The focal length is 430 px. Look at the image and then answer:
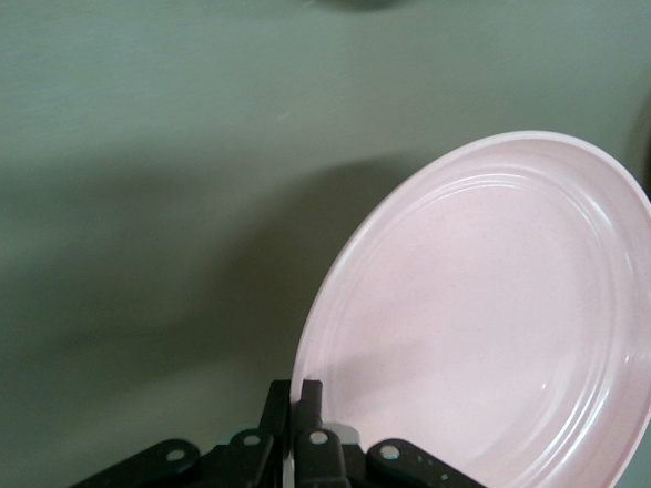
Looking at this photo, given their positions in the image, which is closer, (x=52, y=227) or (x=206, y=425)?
(x=52, y=227)

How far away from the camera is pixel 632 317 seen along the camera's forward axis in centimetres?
20.2

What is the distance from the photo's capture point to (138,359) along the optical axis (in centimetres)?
24.8

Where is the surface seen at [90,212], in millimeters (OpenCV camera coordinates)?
(-121, -16, 219)

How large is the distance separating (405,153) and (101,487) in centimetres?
24.2

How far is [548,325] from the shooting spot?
195mm

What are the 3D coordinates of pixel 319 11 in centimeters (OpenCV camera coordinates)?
(-0.3, -12.9, 23.7)

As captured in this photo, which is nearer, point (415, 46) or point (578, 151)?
point (578, 151)

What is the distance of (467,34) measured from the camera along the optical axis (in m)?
0.277

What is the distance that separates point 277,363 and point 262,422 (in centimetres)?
15.8

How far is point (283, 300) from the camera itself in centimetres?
27.6

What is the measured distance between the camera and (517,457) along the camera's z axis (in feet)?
0.664

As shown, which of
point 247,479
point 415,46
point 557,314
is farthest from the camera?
point 415,46

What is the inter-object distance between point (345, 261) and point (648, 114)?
0.371m

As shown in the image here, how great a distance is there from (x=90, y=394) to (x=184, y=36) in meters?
0.203

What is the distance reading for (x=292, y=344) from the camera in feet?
0.943

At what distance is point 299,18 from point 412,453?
0.219 meters

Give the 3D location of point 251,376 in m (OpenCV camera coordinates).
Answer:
(-0.049, 0.087, 0.281)

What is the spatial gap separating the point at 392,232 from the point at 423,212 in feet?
0.046

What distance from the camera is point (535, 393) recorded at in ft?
0.658

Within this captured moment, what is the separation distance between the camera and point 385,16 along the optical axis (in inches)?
9.94

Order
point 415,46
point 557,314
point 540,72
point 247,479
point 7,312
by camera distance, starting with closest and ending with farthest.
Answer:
point 247,479, point 557,314, point 7,312, point 415,46, point 540,72

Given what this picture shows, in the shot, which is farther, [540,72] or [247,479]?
[540,72]
